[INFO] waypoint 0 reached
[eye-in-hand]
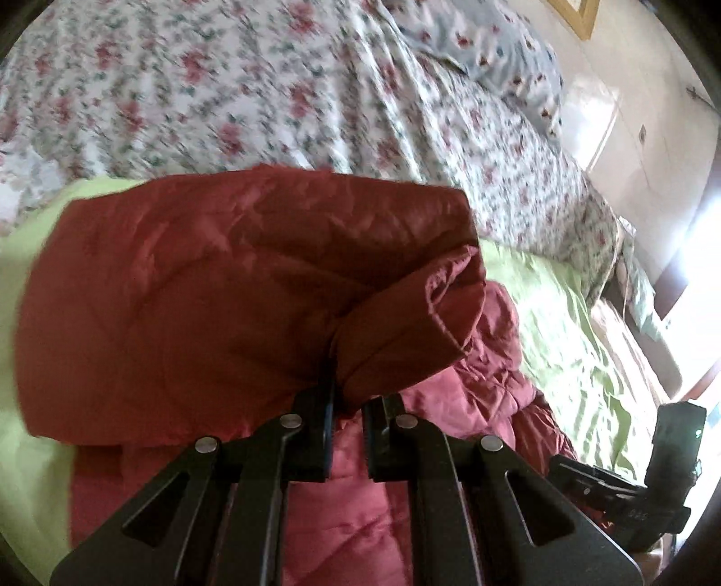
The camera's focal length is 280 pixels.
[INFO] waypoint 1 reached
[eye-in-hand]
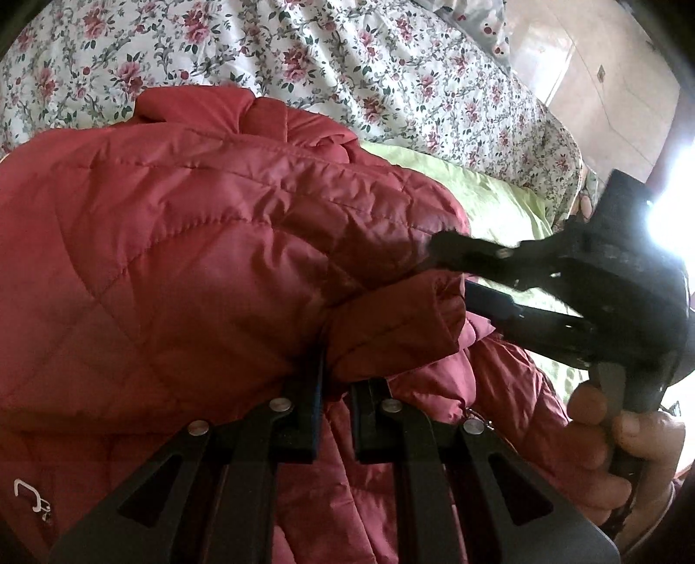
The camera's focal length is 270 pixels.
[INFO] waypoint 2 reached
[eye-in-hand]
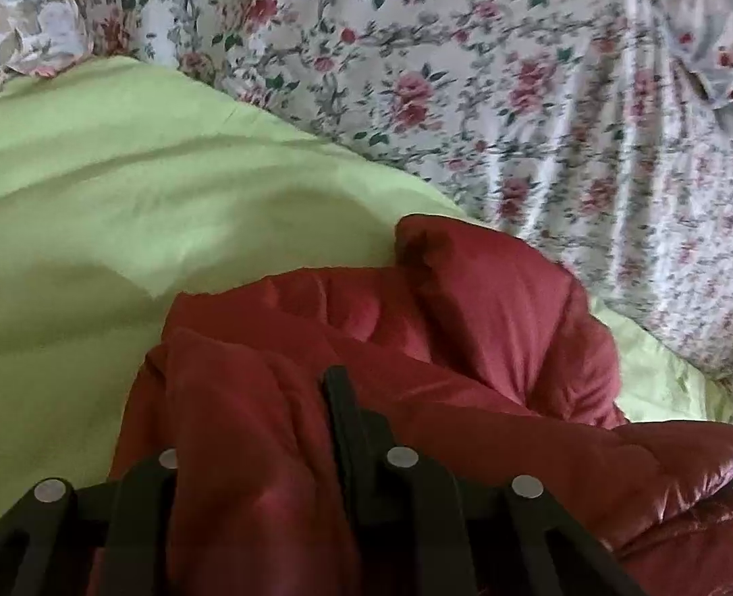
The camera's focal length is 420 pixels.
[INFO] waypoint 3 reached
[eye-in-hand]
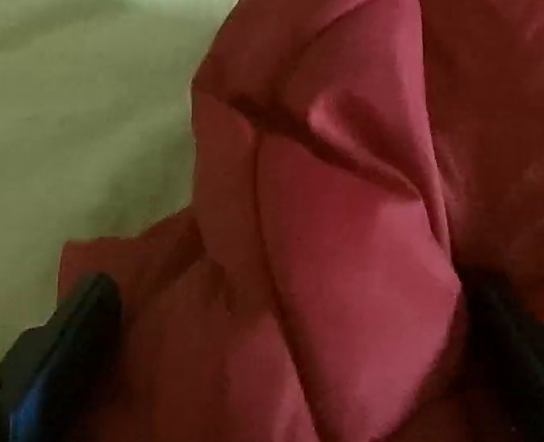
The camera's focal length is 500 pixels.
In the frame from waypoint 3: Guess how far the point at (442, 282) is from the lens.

It's about 8.7 cm away.

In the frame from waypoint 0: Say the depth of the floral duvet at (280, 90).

Estimated at 25.4 cm.

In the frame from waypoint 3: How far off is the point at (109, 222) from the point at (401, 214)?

Around 12.4 cm.

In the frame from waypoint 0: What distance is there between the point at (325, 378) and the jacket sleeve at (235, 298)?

approx 4.9 cm

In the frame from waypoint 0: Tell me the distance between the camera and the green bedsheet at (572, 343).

About 43.4 cm from the camera.

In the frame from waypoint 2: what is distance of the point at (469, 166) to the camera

Approximately 34.3 cm.

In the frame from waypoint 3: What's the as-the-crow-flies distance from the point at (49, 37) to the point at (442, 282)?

It's about 20.8 cm.

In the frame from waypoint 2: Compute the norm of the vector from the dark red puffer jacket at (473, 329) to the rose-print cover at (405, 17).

Straight line: 21.3 cm.

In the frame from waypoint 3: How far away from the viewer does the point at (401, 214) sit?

It's about 8.2 cm away.

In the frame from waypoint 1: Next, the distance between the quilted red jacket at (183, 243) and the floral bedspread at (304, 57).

I'd say 29.8 cm.

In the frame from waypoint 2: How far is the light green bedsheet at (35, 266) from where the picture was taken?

About 17.8 cm from the camera.

